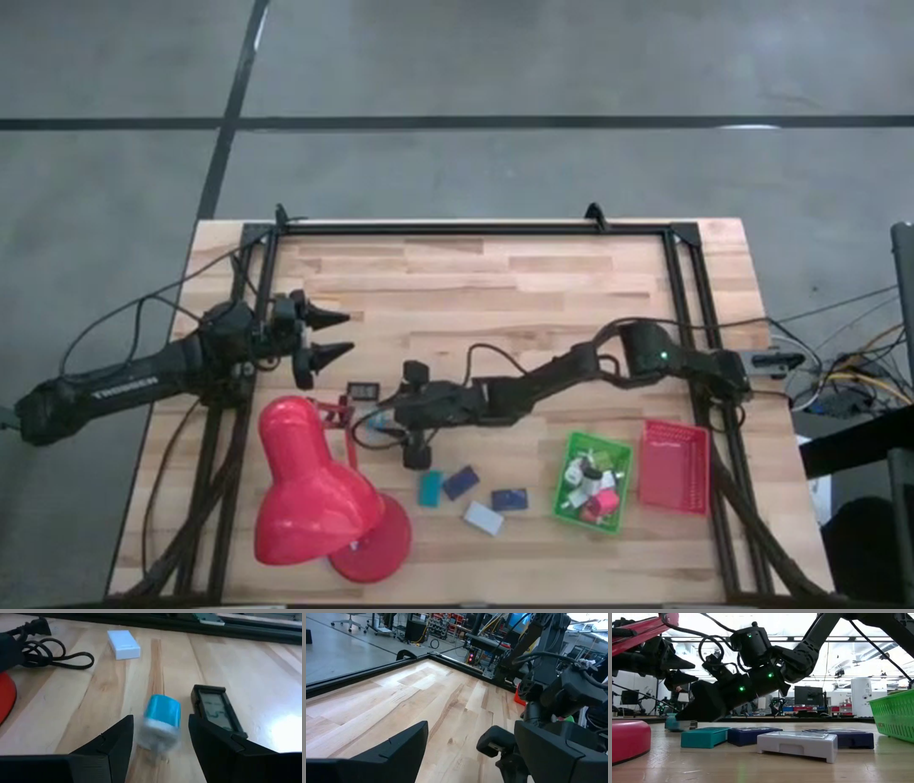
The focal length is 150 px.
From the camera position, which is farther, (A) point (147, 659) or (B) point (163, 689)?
(A) point (147, 659)

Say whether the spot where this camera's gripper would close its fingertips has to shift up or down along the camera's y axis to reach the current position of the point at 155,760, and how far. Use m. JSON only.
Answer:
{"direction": "down", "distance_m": 0.030}

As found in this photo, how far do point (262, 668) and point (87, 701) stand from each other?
256 millimetres

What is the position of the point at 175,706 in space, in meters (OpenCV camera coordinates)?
(0.019, 0.007, 0.119)

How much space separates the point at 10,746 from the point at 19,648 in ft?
0.276

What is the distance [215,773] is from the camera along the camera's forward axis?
73 mm

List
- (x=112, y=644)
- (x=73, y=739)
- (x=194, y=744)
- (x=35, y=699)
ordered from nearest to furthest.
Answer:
1. (x=194, y=744)
2. (x=73, y=739)
3. (x=35, y=699)
4. (x=112, y=644)

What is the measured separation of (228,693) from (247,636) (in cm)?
20.0

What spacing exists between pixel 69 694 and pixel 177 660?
0.494 feet

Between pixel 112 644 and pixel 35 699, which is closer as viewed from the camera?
pixel 35 699

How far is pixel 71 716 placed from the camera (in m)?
0.138

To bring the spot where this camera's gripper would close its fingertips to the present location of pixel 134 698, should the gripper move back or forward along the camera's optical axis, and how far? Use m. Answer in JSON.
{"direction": "forward", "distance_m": 0.053}

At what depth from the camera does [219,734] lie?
7.4cm

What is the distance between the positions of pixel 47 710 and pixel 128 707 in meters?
0.074

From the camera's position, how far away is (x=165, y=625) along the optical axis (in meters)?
0.296

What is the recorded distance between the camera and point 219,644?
0.928 feet

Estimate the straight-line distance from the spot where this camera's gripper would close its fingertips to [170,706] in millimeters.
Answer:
14

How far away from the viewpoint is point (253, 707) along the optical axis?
17.1cm

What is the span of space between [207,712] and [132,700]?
74 millimetres

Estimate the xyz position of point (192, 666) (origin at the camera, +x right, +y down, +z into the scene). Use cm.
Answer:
(5.9, -4.3, 21.9)

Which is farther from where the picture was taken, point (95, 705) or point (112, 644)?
point (112, 644)

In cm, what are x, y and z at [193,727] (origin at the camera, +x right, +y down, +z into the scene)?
(2.7, 1.9, 9.7)

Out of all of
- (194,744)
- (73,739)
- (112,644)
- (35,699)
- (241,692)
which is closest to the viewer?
(194,744)

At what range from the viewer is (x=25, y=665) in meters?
0.168

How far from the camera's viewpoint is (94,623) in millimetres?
294

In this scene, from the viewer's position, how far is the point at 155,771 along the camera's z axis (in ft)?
0.366

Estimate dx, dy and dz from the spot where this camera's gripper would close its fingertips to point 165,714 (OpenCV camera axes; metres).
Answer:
(0.000, -0.006, 0.003)
